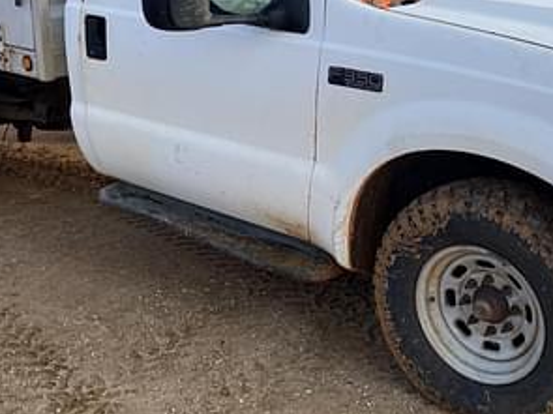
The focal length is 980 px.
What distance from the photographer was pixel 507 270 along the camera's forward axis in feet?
10.7

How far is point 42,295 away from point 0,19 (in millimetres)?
1332

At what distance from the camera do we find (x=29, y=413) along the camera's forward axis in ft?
12.3

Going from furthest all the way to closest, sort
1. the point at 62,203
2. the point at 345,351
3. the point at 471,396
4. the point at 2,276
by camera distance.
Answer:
the point at 62,203, the point at 2,276, the point at 345,351, the point at 471,396

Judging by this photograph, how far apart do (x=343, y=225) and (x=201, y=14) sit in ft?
3.03

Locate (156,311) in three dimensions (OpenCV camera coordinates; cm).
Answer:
(-53, 46, 449)

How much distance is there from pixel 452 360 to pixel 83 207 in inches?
119

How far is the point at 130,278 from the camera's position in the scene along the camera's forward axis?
16.0ft

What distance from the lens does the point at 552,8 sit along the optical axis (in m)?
3.14

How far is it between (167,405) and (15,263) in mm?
1712

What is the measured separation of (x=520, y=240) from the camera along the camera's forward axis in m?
3.09

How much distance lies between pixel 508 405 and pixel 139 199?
1.89 meters

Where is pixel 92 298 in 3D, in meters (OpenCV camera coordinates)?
(-0.84, 0.42, 4.66)

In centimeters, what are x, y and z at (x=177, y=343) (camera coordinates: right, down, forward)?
(-41, 56, 419)

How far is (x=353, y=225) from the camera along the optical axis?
11.7ft

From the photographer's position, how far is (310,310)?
4.44 metres

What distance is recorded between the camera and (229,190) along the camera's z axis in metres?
3.94

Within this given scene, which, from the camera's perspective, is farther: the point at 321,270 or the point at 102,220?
the point at 102,220

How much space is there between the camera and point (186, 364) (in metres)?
4.03

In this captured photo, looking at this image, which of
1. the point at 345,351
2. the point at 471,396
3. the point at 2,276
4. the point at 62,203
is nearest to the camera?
the point at 471,396

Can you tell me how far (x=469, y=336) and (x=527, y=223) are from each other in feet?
1.99

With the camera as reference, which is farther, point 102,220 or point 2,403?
point 102,220

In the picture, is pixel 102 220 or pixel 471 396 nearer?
pixel 471 396
